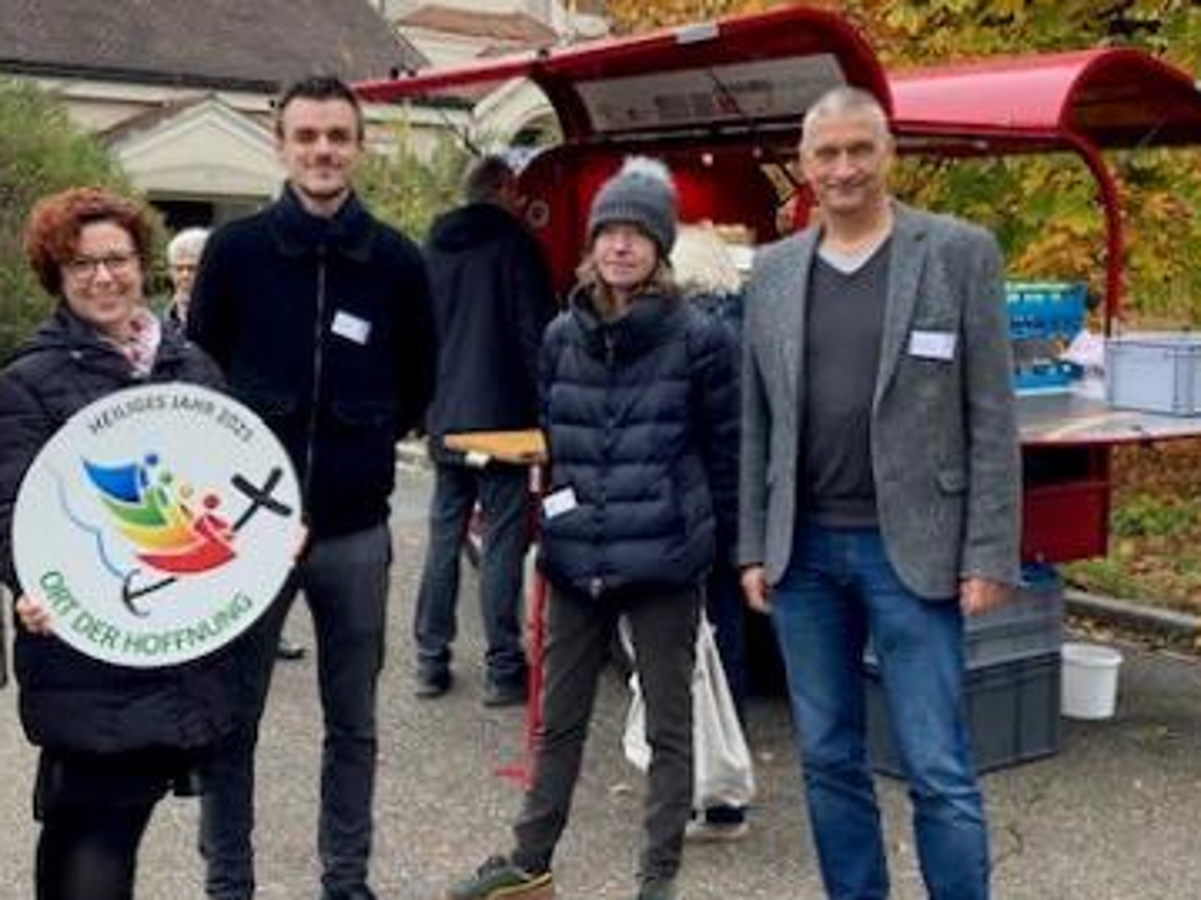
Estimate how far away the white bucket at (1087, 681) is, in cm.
602.7
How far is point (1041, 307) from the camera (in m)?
6.398
